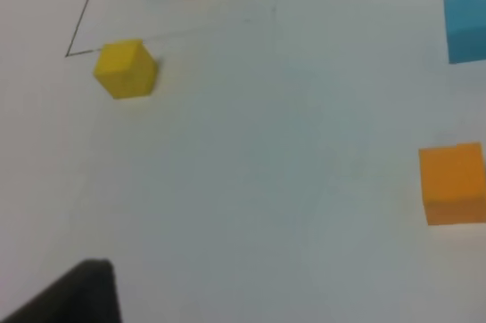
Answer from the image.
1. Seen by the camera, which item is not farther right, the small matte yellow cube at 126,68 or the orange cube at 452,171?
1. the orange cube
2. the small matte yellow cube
2. the small matte yellow cube
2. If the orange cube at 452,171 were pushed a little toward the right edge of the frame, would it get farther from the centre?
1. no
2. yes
2. yes
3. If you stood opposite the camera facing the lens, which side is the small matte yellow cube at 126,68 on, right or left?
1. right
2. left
1. right
